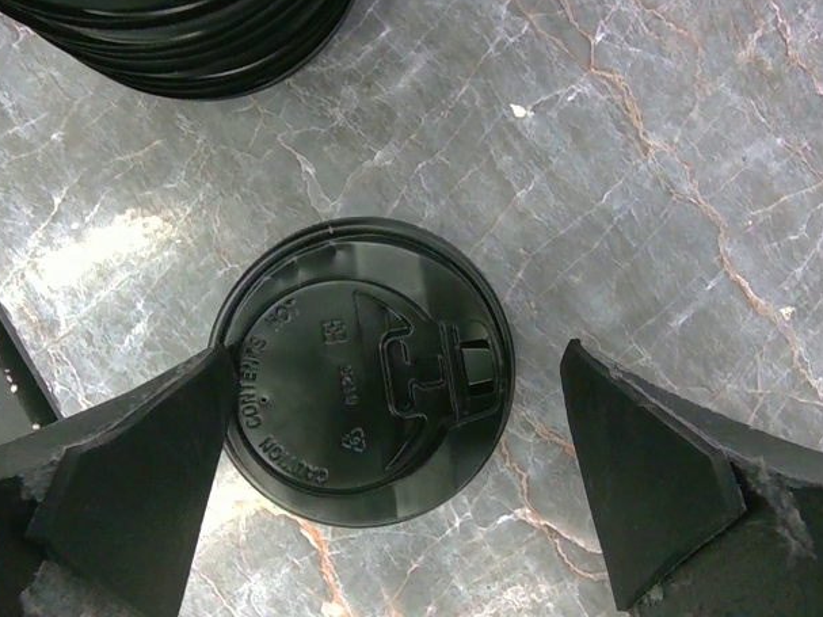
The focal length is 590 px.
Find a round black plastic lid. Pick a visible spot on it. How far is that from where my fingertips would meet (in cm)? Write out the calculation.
Where the fingertips would meet: pixel (396, 359), depth ≈ 15.0 cm
Round black plastic lid: pixel (364, 328), depth ≈ 15.2 cm
Ahead = object depth - fingertip depth = 15.2 - 15.0 = 0.2 cm
Right of the fingertips ≈ -0.8 cm
Down from the fingertips ≈ -0.8 cm
Straight-line distance = √(ahead² + right² + down²) = √(0.2² + (-0.8)² + (-0.8)²) = 1.1 cm
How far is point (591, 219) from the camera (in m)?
0.177
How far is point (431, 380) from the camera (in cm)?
15.4
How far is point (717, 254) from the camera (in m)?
0.181
